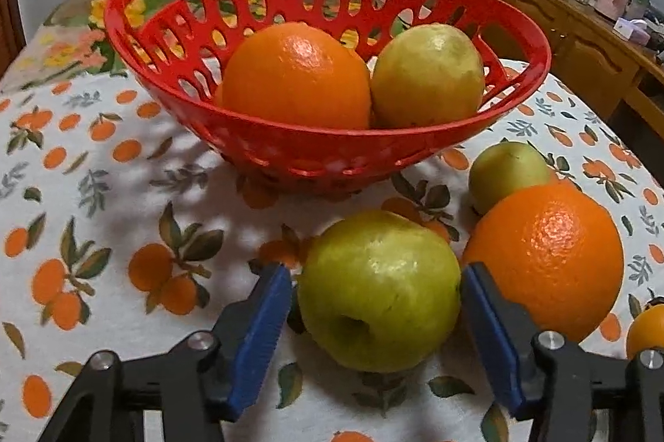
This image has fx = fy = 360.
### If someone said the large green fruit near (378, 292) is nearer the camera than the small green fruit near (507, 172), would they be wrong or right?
right

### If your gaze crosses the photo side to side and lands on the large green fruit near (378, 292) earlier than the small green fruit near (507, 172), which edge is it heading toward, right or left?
right

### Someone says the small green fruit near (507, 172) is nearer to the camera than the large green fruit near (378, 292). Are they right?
no

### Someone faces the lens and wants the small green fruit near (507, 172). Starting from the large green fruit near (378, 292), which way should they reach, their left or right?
left

